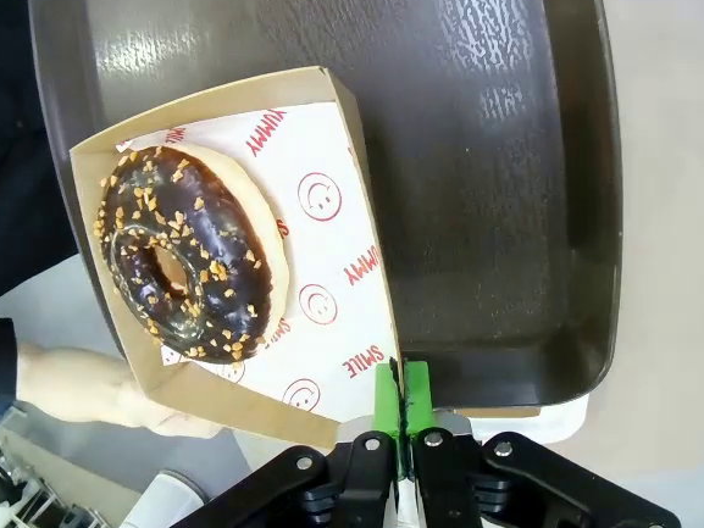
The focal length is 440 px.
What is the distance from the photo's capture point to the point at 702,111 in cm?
30.6

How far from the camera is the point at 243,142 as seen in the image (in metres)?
0.143

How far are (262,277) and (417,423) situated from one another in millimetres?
67

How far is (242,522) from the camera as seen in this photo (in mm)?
80

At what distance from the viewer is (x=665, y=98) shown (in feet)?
1.034

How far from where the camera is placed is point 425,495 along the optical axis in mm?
83

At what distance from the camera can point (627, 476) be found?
1.672 feet

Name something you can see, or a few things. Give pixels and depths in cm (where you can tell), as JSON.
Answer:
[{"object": "brown paper box", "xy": [328, 281], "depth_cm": 15.0}, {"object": "dark tray", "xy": [498, 144]}]

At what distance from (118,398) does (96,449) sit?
333.9 centimetres

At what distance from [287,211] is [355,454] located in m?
0.081

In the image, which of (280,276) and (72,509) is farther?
(72,509)

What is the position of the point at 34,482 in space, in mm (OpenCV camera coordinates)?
(-3789, 2593, 3842)

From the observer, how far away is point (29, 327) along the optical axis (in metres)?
2.414

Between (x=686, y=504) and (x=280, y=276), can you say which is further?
(x=686, y=504)

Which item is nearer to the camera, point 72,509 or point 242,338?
point 242,338

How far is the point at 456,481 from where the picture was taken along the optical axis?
0.282ft

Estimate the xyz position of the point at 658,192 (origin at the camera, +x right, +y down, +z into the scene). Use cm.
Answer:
(29.5, -6.9, 35.3)

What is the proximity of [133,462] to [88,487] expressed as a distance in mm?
1337
